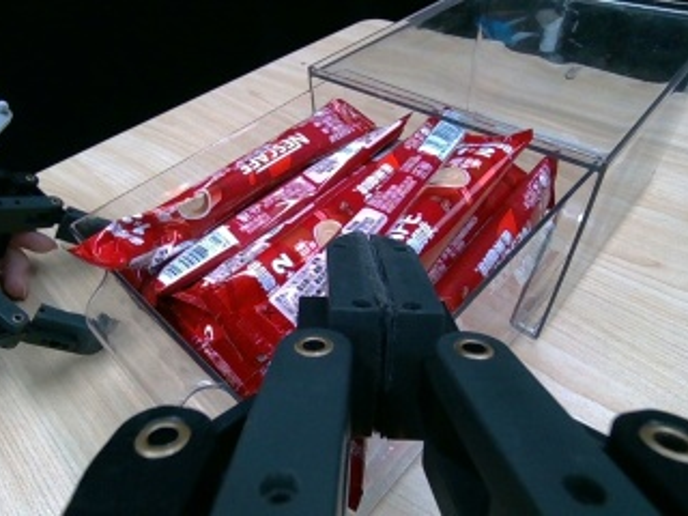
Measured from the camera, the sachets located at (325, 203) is 18.0 cm away.
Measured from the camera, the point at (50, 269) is 30.8 cm away.
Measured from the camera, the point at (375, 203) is 17.3 cm away.
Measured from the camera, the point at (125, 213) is 19.7 cm away.
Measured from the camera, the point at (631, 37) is 29.8 cm away.
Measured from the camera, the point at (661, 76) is 29.6 cm away.
